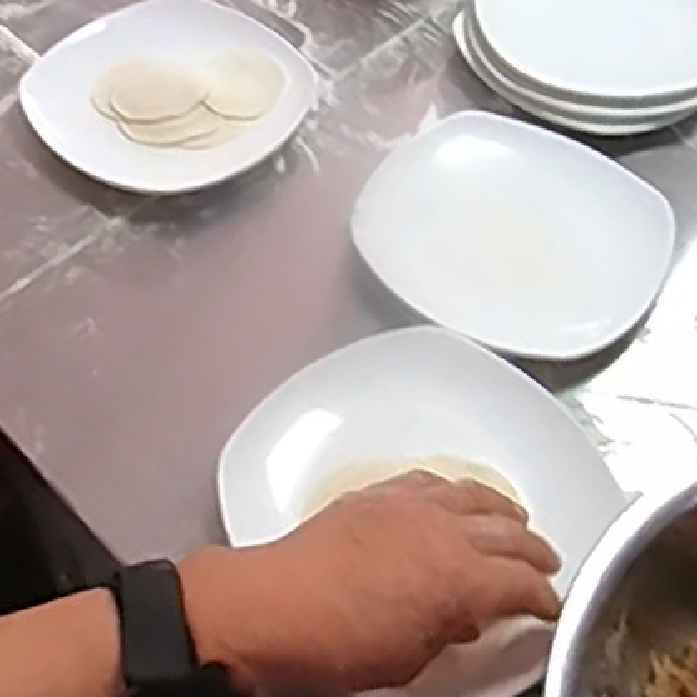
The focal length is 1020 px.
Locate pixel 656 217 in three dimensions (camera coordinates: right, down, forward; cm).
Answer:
(18.5, -8.1, 61.4)

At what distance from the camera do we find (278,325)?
592mm

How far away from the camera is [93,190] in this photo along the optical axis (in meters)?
0.637

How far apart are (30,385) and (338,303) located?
0.177 meters

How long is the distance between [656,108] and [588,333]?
0.640ft

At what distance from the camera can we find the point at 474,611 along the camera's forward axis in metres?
0.419

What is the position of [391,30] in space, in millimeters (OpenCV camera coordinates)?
(33, -241, 743)

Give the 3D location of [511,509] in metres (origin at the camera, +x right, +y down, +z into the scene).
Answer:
(0.072, 0.068, 0.477)

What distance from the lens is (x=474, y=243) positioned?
606mm

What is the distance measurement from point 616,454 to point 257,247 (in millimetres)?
238

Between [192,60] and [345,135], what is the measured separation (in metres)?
0.119

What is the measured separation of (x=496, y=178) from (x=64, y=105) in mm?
289

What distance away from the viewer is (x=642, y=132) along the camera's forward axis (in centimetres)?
68.4

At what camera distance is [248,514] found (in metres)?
0.502

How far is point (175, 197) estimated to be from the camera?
2.095ft

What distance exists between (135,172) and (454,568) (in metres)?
0.345

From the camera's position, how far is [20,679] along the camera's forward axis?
36.4cm

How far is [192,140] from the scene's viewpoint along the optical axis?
0.653 metres
